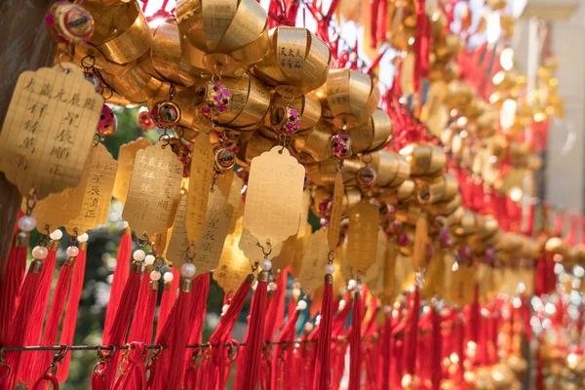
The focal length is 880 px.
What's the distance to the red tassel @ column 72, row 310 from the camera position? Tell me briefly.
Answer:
The depth is 20 inches.
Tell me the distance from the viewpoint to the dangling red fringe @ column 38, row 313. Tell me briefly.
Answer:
The depth is 18 inches.
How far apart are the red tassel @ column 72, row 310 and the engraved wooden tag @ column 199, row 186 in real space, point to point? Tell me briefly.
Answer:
Looks like 5 inches.
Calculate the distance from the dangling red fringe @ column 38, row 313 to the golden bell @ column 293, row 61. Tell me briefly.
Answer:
The distance is about 8 inches.
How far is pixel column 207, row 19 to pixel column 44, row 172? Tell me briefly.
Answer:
It's about 4 inches.
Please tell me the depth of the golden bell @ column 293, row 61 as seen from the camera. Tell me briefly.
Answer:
Roughly 18 inches.
